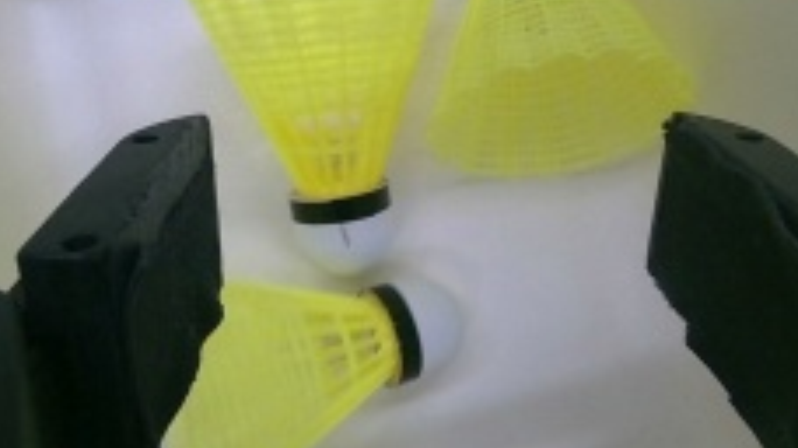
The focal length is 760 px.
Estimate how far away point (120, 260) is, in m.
0.076
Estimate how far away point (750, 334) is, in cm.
8.8
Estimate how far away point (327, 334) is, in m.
0.198
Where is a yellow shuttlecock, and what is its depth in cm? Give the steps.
Pixel: (561, 89)
Edge pixels: (463, 24), (688, 75)
Span in the image = √((688 - 463)² + (75 - 24)²) = 231 px
Physical span ≈ 5.8 cm
Depth = focal length · physical span / span in the image = 760 · 5.8 / 231 = 19.1 cm
